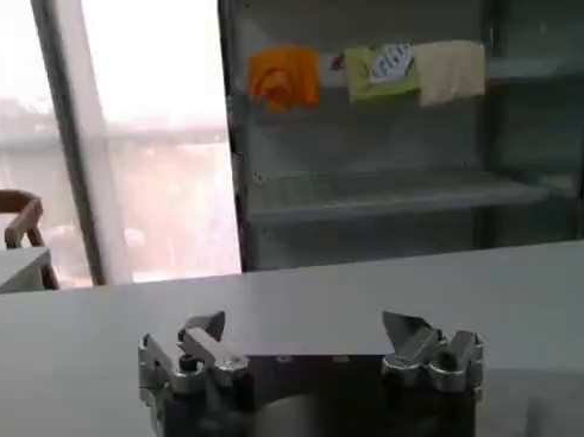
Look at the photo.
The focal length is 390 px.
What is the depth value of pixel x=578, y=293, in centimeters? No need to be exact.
~48 centimeters.
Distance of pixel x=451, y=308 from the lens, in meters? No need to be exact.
~0.46 meters.
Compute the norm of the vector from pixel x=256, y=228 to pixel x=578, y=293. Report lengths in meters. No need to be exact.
~1.13 meters.
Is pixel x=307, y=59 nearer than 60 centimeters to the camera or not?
No.
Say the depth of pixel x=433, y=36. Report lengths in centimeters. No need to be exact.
~142 centimeters.
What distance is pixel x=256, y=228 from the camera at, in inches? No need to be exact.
~59 inches.
